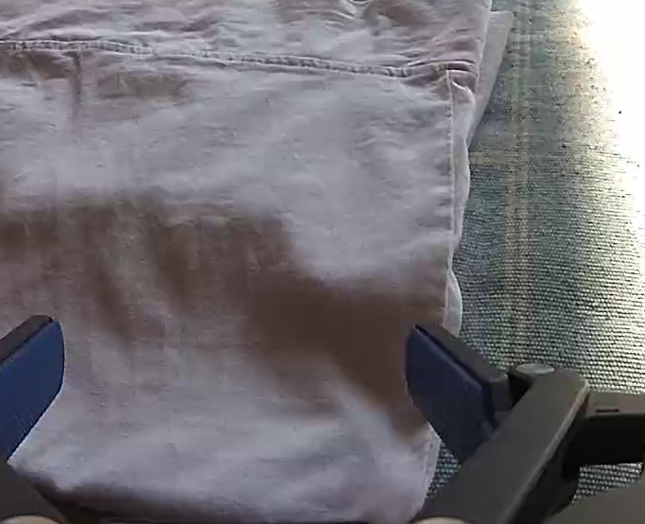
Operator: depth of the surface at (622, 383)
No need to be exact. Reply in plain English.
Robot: The depth of the surface at (622, 383) is 18 cm.
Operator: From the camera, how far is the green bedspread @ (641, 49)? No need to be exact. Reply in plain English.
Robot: The green bedspread @ (641, 49) has a depth from the camera of 27 cm.
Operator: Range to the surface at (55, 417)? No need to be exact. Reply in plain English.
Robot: Measured from the camera, the surface at (55, 417) is 18 cm away.
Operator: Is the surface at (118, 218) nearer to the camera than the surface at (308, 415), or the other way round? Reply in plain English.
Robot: The surface at (308, 415) and the surface at (118, 218) differ in depth, and the closer of them is the surface at (308, 415).
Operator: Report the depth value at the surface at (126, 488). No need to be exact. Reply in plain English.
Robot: The surface at (126, 488) is at a depth of 17 cm.
